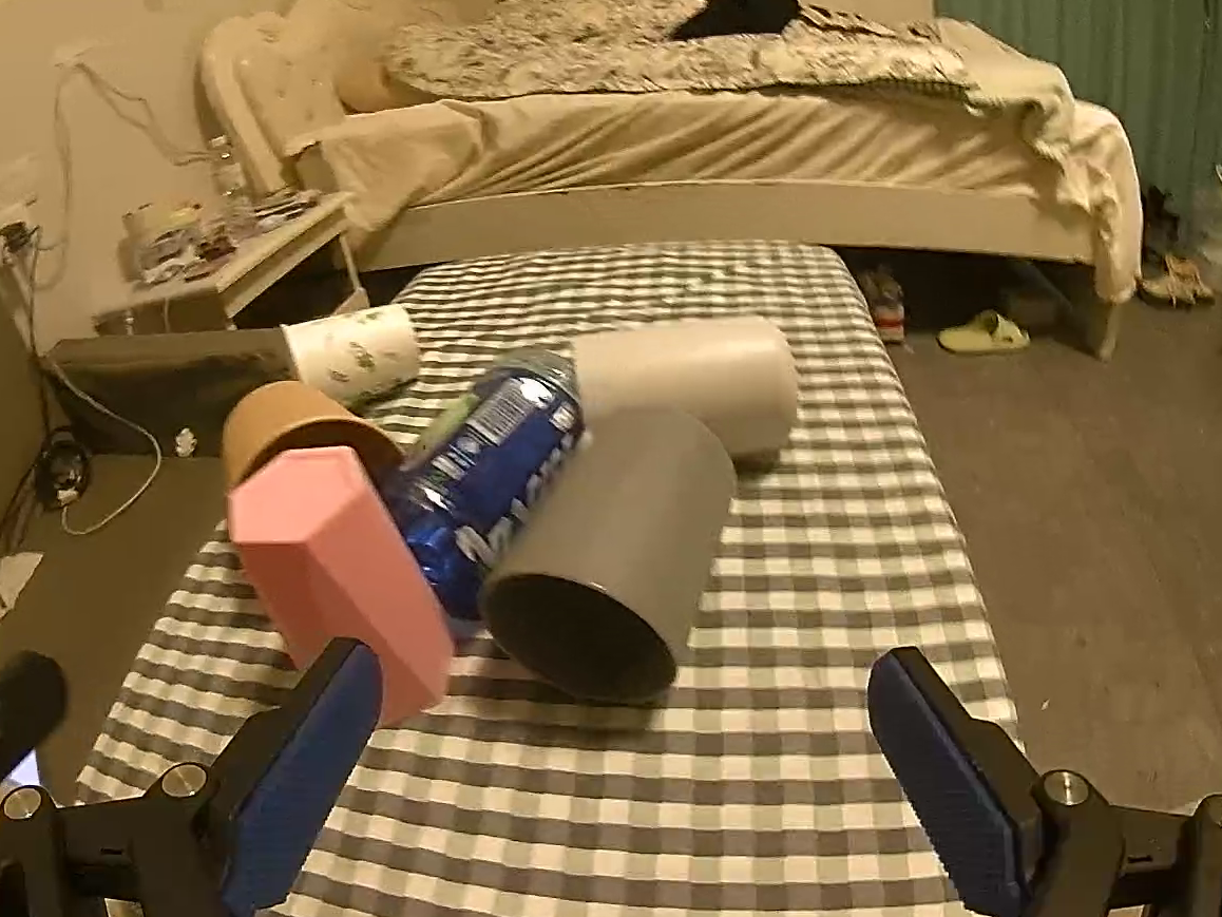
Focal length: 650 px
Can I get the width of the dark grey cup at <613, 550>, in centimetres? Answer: 6.4cm
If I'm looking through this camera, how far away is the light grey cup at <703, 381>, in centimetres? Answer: 28.9cm
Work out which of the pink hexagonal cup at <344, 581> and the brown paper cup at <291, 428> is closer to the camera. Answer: The pink hexagonal cup
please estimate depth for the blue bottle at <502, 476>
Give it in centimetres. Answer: 24.9cm
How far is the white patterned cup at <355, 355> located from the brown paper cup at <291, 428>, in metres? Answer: 0.144m
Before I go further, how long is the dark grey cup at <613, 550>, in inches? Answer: 4.6in
